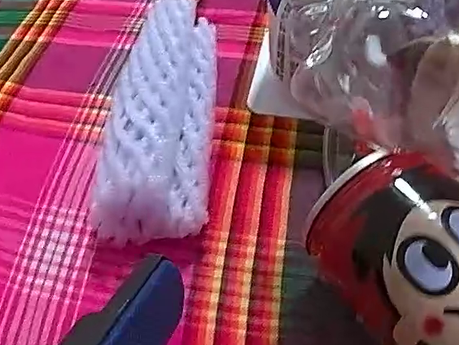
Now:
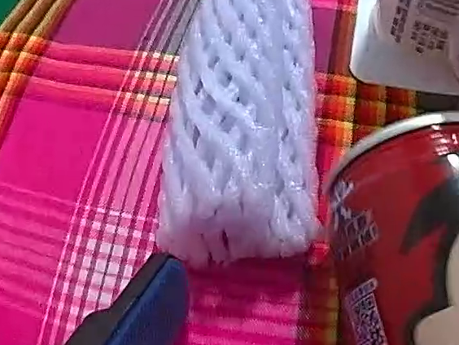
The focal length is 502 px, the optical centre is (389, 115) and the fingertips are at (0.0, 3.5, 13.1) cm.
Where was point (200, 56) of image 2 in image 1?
[126, 91]
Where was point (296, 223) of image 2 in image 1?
[187, 209]
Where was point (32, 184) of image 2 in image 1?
[3, 190]
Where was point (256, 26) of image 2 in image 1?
[167, 69]
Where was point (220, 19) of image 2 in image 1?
[142, 64]
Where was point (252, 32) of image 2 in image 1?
[164, 73]
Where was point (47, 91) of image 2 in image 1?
[18, 123]
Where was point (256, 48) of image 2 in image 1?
[166, 84]
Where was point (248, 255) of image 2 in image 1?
[156, 236]
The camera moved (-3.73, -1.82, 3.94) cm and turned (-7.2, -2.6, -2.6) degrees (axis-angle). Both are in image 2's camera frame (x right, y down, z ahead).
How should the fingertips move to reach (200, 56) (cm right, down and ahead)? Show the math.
In image 1: (126, 91)
Lens distortion: too large to triangulate
Depth ≈ 13.1 cm
Right of the camera ≈ -5.2 cm
Down from the camera ≈ -1.6 cm
From the fingertips = (right, down, depth) - fingertips = (-5.2, -1.6, 13.1) - (0.0, 3.5, 13.1) = (-5.2, -5.1, 0.0) cm
Would the fingertips close on that exact spot? no
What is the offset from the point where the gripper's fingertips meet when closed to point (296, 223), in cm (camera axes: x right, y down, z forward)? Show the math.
In image 1: (187, 209)
Lens distortion: large, but it has little effect on this depth
With the camera's turn undone = (187, 209) rotated by (7.2, 2.6, 2.6) degrees = (213, 135)
Shift in y = 135 - 223 = -88 px
Pixels from centre = 135 - 115 = 20 px
Depth = (focal length * move down - pixels from centre * move ahead) / shift = (502 * (-1.82) - 20 * 3.94) / (-88) = (-913.64 - 78.8) / (-88) = -992.44 / (-88) = 11.3 cm
Right of the camera = (x - centre x) * depth / focal length = (296 - 389) * 11.3 / 502 = -2.1 cm
Down from the camera = (y - centre y) * depth / focal length = (223 - 115) * 11.3 / 502 = 2.4 cm
From the fingertips = (right, down, depth) - fingertips = (-2.1, 2.4, 11.3) - (0.0, 3.5, 13.1) = (-2.1, -1.1, -1.8) cm
Would the fingertips close on that exact spot? maybe
